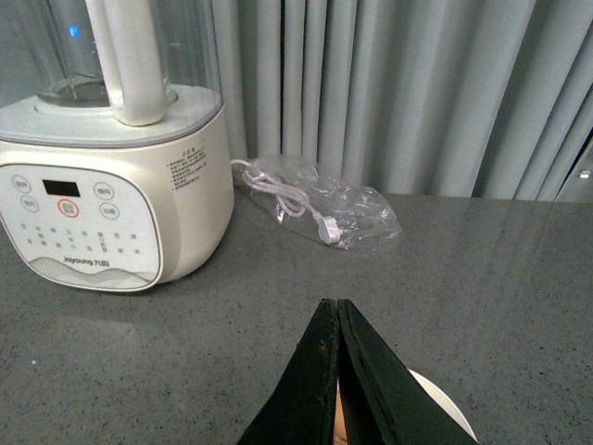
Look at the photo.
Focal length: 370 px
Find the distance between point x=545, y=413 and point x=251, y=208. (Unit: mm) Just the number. 407
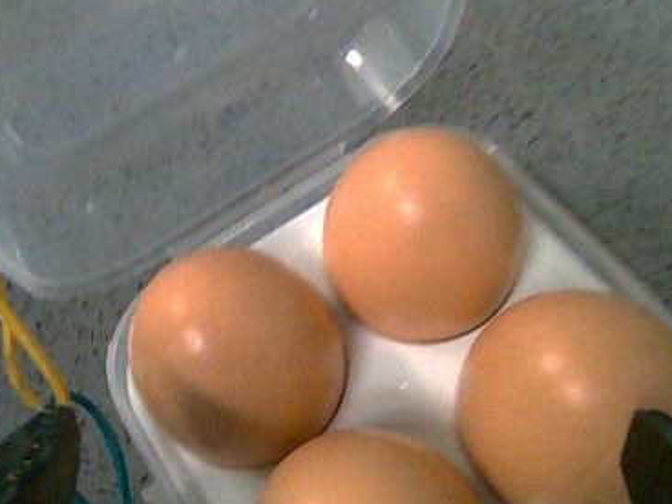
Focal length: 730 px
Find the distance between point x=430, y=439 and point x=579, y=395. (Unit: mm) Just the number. 35
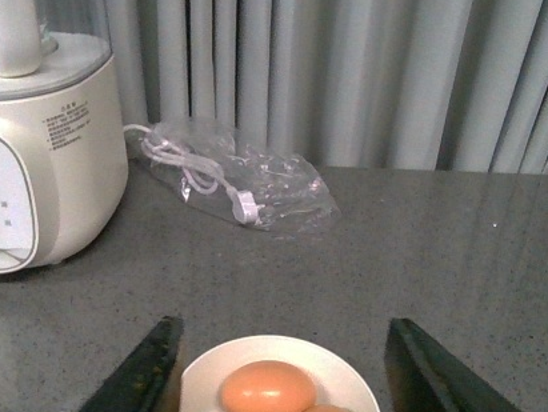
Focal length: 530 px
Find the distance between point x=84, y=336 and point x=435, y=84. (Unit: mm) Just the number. 483
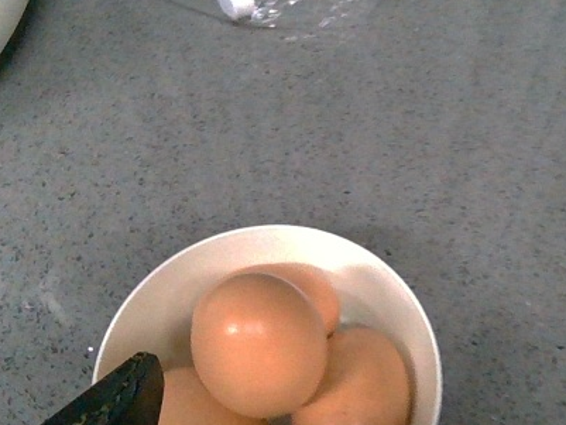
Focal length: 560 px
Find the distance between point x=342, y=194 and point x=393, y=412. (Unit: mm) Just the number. 134
